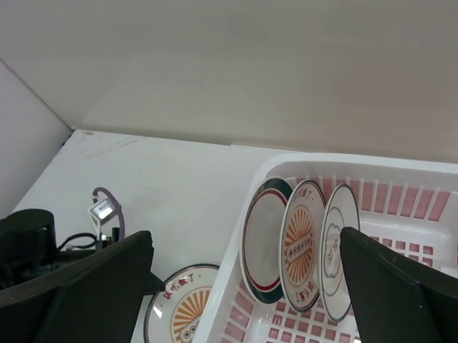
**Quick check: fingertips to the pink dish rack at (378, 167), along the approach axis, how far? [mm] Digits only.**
227

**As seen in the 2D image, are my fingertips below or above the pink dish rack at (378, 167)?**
below

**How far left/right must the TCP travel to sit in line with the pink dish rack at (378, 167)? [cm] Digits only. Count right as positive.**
17.1

